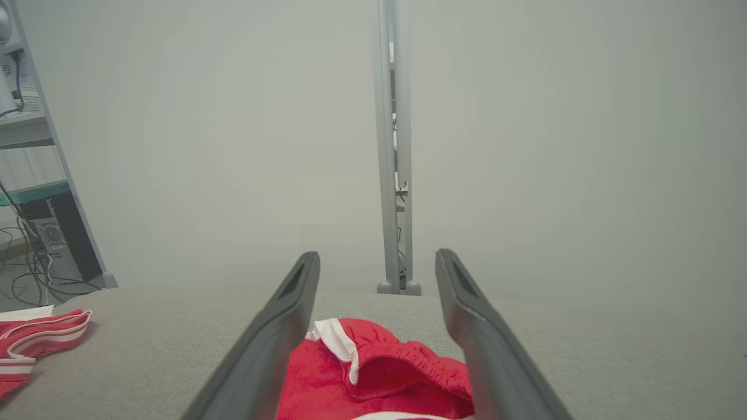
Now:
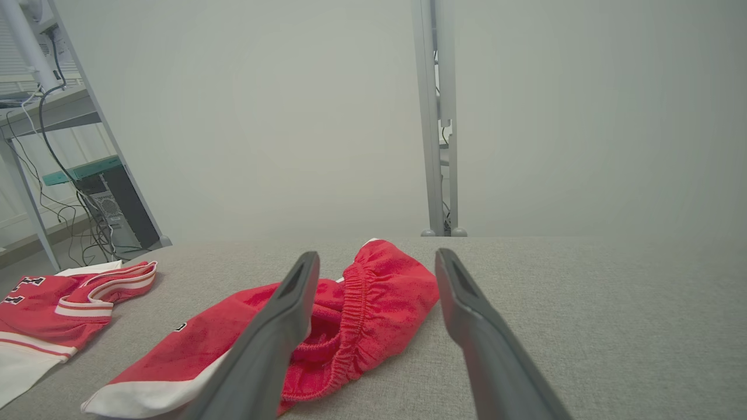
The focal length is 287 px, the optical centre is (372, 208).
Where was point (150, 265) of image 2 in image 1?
[84, 314]
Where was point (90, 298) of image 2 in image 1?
[9, 353]
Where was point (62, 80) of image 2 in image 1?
[20, 101]
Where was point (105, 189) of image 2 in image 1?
[50, 215]
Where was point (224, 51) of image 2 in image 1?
[193, 94]
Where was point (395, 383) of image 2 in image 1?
out of view
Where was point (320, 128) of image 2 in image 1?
[283, 175]
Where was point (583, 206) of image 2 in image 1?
[526, 264]
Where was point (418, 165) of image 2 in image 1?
[377, 216]
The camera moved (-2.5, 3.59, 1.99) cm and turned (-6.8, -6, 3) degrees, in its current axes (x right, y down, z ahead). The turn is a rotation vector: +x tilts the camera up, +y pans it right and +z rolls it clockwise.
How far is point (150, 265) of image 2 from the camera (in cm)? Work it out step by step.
Same point in image 1: (84, 314)
Lens distortion: too large to triangulate
Estimated depth ≈ 41.9 cm
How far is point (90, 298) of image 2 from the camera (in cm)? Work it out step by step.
Same point in image 1: (9, 353)
Lens distortion: too large to triangulate
Estimated depth ≈ 32.9 cm
